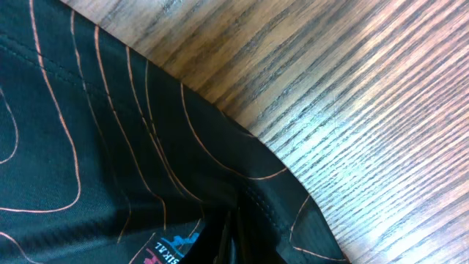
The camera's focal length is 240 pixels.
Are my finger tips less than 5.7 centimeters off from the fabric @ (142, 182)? Yes
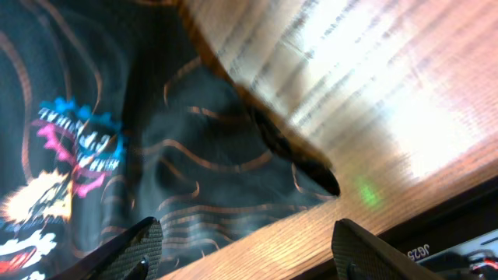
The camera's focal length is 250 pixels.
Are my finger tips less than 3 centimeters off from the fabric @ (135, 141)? No
